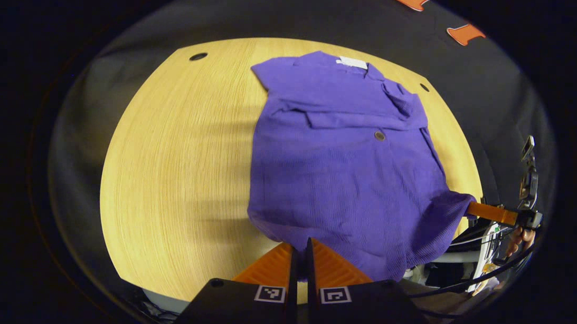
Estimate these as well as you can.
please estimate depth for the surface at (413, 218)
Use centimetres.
22.7 centimetres.
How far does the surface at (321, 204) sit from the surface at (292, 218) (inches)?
1.8 inches.
